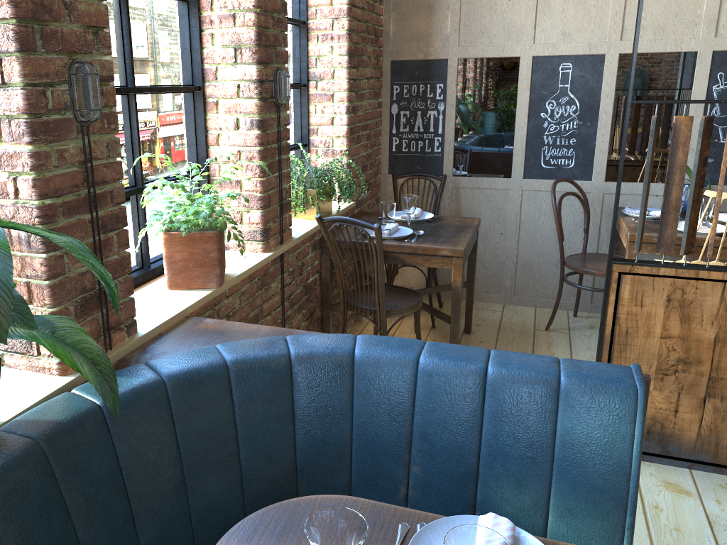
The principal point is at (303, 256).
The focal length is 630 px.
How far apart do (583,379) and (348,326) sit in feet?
8.16

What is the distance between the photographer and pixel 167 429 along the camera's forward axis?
4.98 ft

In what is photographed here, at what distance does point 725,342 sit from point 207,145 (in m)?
2.14

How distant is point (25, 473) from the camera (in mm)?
1214

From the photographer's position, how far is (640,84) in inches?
147

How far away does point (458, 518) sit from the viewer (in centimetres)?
122

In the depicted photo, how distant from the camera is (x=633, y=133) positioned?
3814 mm

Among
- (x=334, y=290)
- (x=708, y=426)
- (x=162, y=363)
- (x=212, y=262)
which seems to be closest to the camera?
(x=162, y=363)

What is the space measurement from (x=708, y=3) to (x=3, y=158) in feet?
12.5

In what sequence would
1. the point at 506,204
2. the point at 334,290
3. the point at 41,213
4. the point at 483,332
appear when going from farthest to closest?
1. the point at 506,204
2. the point at 483,332
3. the point at 334,290
4. the point at 41,213

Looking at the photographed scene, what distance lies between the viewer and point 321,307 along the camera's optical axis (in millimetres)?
3399

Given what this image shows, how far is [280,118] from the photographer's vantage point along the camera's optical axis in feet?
8.67

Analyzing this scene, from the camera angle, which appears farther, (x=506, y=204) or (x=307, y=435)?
(x=506, y=204)

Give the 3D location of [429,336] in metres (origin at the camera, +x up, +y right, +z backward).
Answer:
(-0.49, 0.77, -3.83)

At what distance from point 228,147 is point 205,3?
0.56 m

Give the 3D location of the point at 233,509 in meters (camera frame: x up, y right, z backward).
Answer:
(-0.66, -0.18, -1.62)

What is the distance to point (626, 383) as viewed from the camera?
1.46 meters

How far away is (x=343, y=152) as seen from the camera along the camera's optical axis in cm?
366

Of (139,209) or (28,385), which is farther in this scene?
(139,209)

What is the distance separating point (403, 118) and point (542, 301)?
1.57m

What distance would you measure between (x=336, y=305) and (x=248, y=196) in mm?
1047

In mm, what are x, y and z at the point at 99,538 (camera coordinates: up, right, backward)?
(-610, -439, -1349)

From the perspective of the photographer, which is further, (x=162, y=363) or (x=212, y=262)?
(x=212, y=262)
